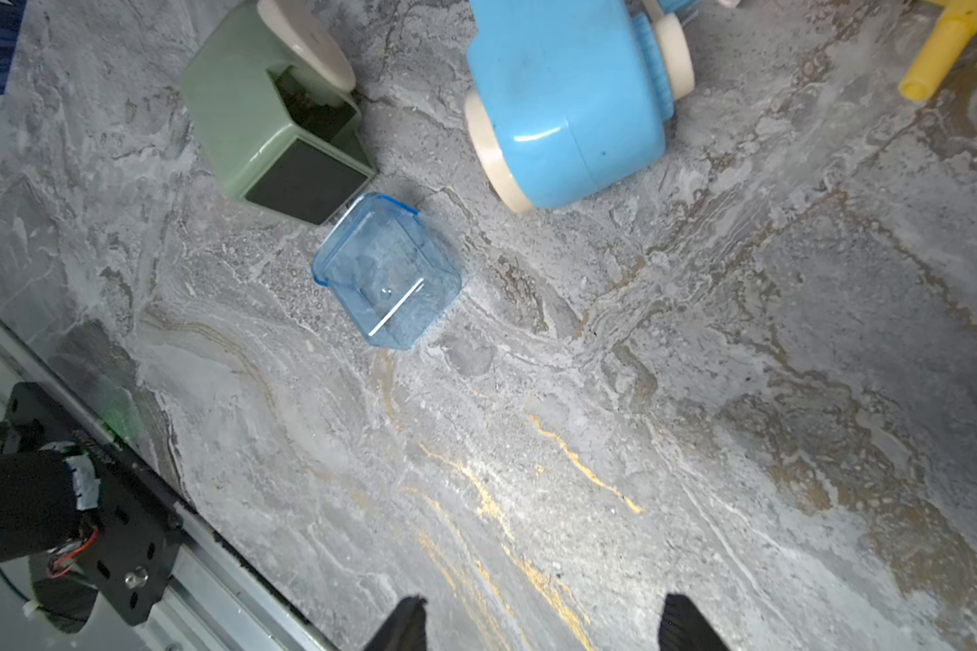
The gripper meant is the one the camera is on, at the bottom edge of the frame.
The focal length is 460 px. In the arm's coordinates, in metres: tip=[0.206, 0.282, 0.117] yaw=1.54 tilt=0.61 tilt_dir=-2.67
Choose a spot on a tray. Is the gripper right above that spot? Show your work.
Tray: at (389, 272)
Going straight down, the gripper lands at: (630, 504)
Offset right in the image: about -0.126 m
Offset up in the image: about 0.103 m
Image right, in the arm's axes = (cos(yaw), sin(yaw)) = (cos(1.54), sin(1.54)) = (0.031, 1.000)
Image up, in the arm's axes = (-sin(yaw), cos(yaw)) = (-1.000, 0.031)
Move = offset right * image right + offset up * image up = -0.126 * (0.031, 1.000) + 0.103 * (-1.000, 0.031) = (-0.107, -0.123) m
New position = tip + move = (0.206, 0.282) + (-0.107, -0.123) = (0.099, 0.159) m
Distance to move = sqrt((-0.107)^2 + (-0.123)^2) = 0.163 m
Lined up (within 0.02 m)? 0.163 >= 0.02, so no
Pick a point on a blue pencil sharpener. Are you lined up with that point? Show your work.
Blue pencil sharpener: at (565, 81)
Going straight down, the gripper lands at: (630, 504)
Offset right in the image: about -0.012 m
Offset up in the image: about 0.143 m
Image right, in the arm's axes = (cos(yaw), sin(yaw)) = (cos(1.54), sin(1.54)) = (0.031, 1.000)
Image up, in the arm's axes = (-sin(yaw), cos(yaw)) = (-1.000, 0.031)
Move = offset right * image right + offset up * image up = -0.012 * (0.031, 1.000) + 0.143 * (-1.000, 0.031) = (-0.143, -0.008) m
New position = tip + move = (0.206, 0.282) + (-0.143, -0.008) = (0.063, 0.274) m
Distance to move = sqrt((-0.143)^2 + (-0.008)^2) = 0.143 m
Lined up (within 0.02 m)? 0.143 >= 0.02, so no
